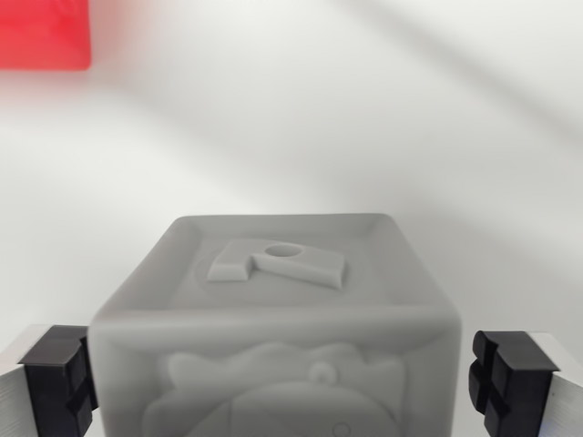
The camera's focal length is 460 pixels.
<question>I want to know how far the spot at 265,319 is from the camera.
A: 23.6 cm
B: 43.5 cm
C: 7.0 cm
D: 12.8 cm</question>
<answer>C: 7.0 cm</answer>
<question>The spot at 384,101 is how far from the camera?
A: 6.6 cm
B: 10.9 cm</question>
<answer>B: 10.9 cm</answer>
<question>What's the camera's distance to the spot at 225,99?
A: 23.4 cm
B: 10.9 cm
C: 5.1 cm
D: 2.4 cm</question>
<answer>B: 10.9 cm</answer>
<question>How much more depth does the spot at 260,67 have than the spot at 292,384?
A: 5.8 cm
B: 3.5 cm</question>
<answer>B: 3.5 cm</answer>
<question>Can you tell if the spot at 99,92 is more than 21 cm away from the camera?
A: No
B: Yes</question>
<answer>A: No</answer>
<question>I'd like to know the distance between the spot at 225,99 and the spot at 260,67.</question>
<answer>1.1 cm.</answer>
